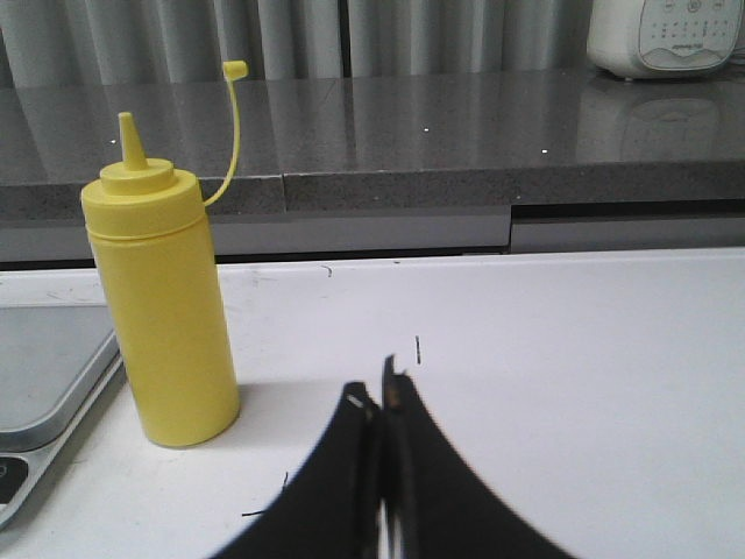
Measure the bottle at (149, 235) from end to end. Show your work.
Real size ≈ 20.1 cm
Endpoints: (125, 113), (191, 443)
Apparent size = √((191 − 125)² + (443 − 113)²) = 337 px
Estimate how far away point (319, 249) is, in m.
0.60
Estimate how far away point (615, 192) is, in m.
0.56
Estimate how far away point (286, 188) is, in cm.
56.7
